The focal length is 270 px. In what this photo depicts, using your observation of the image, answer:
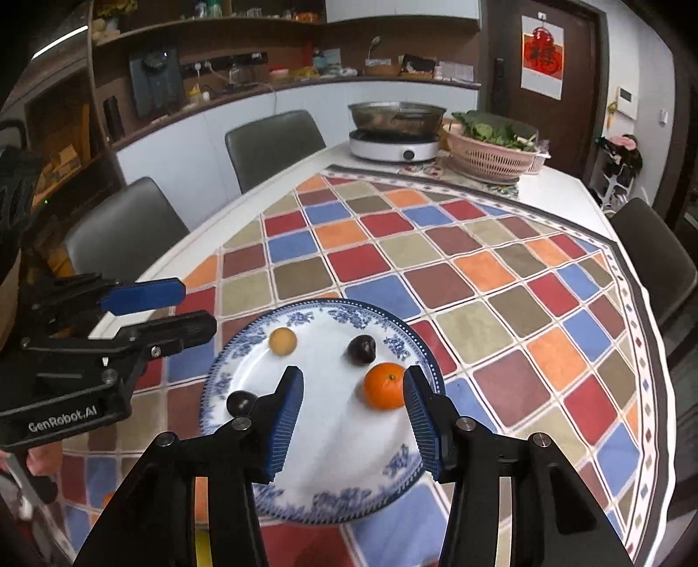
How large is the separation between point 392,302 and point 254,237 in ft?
0.847

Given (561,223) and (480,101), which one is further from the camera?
(480,101)

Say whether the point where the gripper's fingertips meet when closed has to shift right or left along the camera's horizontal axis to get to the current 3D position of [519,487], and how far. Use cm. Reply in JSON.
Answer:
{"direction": "right", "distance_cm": 4.7}

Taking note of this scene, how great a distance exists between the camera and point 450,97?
1.245 meters

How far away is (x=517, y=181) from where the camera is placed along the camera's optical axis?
52.3 centimetres

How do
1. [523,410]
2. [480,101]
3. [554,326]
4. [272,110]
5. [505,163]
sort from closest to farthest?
[523,410] < [554,326] < [505,163] < [272,110] < [480,101]

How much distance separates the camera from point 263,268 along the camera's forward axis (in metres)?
0.356

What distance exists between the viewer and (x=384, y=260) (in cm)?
35.0

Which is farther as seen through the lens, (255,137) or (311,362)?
(255,137)

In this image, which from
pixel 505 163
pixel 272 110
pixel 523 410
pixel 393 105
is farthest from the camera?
pixel 272 110

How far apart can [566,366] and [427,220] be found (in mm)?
302

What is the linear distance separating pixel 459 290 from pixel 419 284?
49 millimetres

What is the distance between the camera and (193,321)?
0.377 ft

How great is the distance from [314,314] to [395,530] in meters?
0.220

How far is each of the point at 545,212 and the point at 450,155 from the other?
1.171 feet

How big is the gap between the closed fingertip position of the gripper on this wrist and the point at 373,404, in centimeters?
9.0

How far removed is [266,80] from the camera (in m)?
1.126

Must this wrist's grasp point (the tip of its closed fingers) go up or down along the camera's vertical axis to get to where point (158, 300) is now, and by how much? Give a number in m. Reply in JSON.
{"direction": "up", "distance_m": 0.037}

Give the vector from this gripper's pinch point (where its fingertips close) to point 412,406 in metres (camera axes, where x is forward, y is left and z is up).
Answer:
(-0.031, -0.022, -0.005)

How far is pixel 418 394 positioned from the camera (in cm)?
9.5

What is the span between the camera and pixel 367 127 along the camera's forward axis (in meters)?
0.590

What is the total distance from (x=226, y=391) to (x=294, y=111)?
36.49 inches

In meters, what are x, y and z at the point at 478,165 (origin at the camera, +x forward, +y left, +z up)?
(0.492, -0.277, 0.298)

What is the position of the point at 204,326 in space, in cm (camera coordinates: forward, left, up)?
(11.9, 7.3, -1.3)

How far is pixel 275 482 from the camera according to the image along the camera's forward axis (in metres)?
0.168

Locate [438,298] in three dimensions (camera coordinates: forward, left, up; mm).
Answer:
(300, -99, 3)
